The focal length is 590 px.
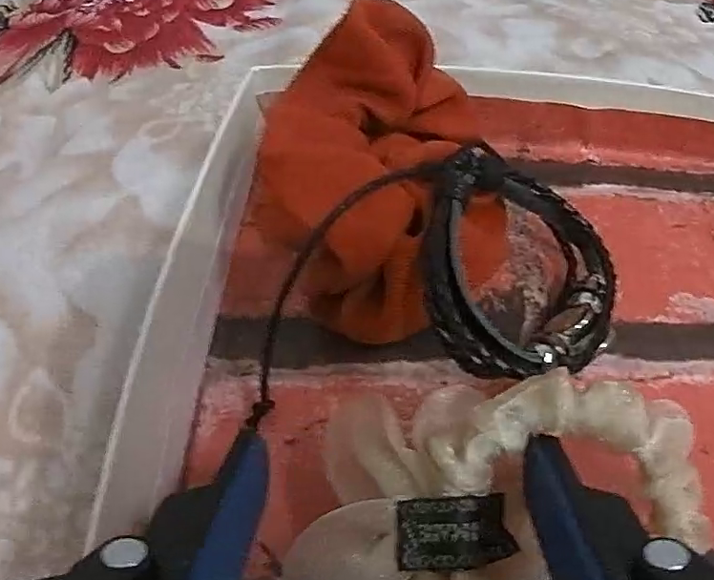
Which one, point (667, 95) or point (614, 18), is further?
point (614, 18)

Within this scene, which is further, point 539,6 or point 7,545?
point 539,6

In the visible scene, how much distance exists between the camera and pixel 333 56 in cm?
16.5

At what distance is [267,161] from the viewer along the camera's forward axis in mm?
158

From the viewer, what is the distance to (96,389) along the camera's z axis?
6.12 inches

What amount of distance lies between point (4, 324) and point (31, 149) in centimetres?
11.2

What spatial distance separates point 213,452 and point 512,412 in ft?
0.25

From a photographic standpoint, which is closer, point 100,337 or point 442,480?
point 442,480

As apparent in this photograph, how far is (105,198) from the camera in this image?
0.21 m

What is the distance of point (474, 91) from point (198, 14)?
0.22 m

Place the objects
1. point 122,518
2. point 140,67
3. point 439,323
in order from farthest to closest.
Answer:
point 140,67, point 439,323, point 122,518

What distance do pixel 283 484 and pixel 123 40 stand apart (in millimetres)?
301

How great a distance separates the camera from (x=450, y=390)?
0.13 m

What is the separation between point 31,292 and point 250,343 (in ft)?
0.28

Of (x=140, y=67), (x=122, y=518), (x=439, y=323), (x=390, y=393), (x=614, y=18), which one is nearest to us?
(x=122, y=518)

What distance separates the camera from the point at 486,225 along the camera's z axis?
16.4 centimetres

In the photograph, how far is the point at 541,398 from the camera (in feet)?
0.38

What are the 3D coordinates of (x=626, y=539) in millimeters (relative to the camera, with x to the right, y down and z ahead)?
(41, 39, 78)

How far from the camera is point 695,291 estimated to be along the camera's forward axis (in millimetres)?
175

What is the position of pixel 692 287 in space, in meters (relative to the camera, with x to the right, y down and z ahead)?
(0.113, -0.001, 0.176)

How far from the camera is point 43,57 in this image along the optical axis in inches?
12.51

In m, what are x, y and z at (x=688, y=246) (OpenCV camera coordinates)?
(0.120, -0.016, 0.189)
